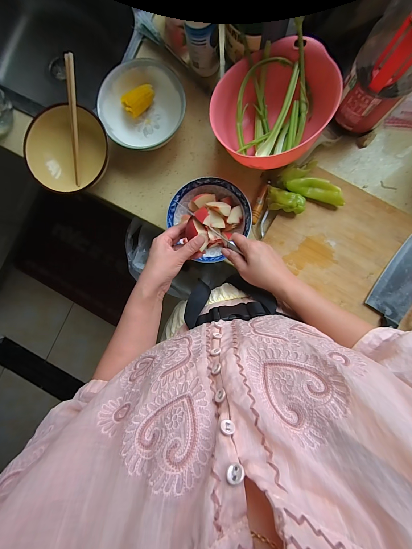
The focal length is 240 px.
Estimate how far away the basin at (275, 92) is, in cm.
46.4
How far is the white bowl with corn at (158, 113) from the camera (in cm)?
52.1
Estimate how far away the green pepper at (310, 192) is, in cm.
49.1
